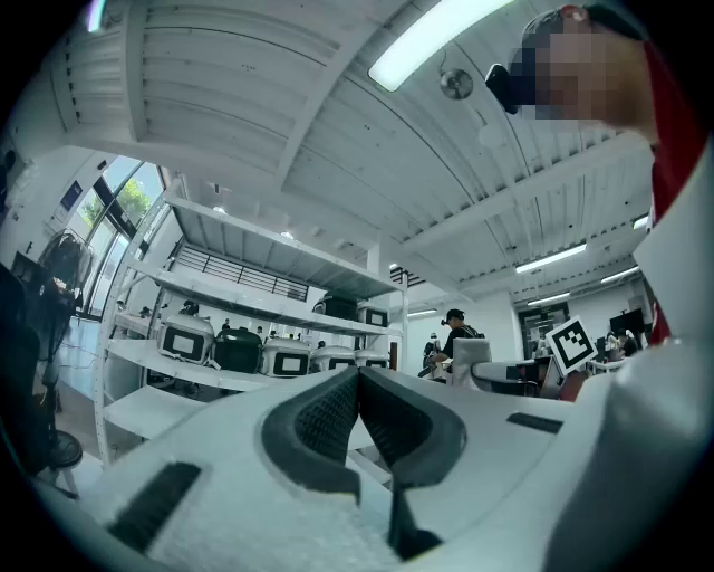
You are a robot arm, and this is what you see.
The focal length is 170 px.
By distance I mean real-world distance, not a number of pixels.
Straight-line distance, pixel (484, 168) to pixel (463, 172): 0.24 m.
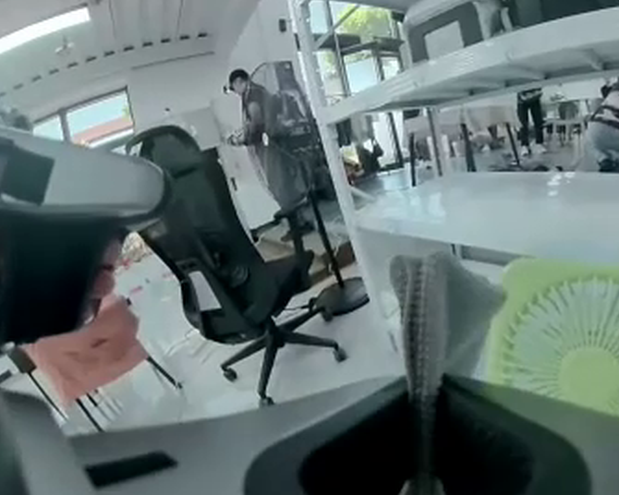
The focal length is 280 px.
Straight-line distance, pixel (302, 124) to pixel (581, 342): 1.60 m.
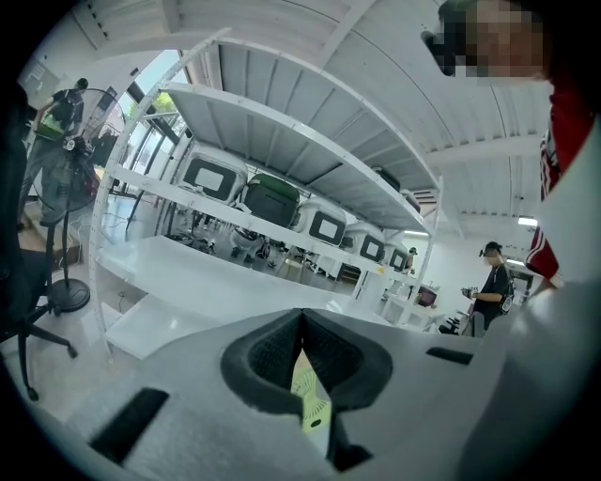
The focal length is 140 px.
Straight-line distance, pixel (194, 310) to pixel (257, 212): 0.50 m.
